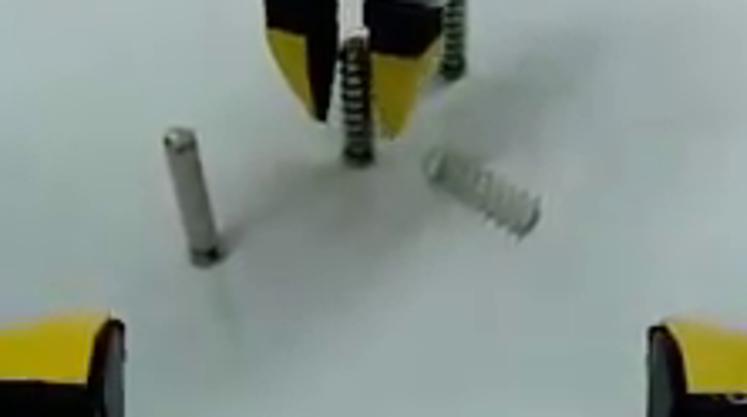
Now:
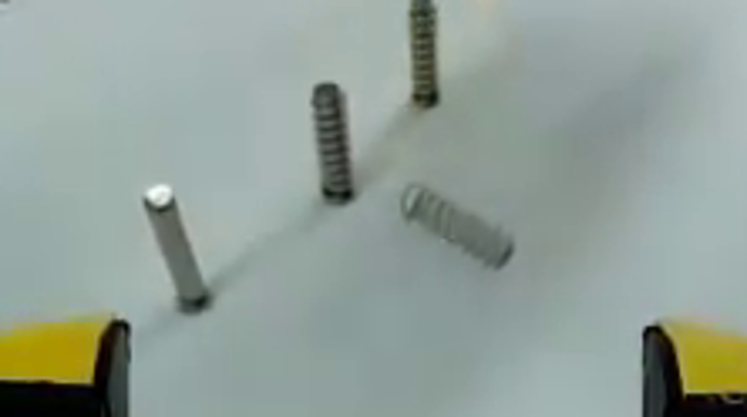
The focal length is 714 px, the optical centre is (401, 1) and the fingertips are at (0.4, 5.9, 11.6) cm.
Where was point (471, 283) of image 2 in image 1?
[495, 249]
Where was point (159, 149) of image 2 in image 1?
[175, 105]
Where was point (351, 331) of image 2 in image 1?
[369, 293]
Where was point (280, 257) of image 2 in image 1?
[299, 214]
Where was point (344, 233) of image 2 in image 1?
[365, 194]
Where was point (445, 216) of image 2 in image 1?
[469, 183]
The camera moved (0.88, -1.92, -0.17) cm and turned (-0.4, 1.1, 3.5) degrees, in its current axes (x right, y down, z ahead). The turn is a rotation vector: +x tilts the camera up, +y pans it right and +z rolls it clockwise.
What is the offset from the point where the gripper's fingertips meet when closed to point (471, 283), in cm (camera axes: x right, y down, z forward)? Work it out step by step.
In image 1: (495, 249)
Lens distortion: too large to triangulate
Depth by eye: about 26.6 cm
Right of the camera: about 2.8 cm
Down from the camera: about 11.2 cm
From the fingertips = (right, down, depth) - fingertips = (2.8, 11.2, 26.6) - (0.4, 5.9, 11.6) = (2.4, 5.3, 15.0) cm
Between the fingers? no
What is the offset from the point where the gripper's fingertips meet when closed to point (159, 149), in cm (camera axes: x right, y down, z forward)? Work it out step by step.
In image 1: (175, 105)
Lens distortion: too large to triangulate
Depth by eye: about 35.1 cm
Right of the camera: about -12.6 cm
Down from the camera: about 7.7 cm
From the fingertips = (right, down, depth) - fingertips = (-12.6, 7.7, 35.1) - (0.4, 5.9, 11.6) = (-13.0, 1.8, 23.5) cm
Between the fingers? no
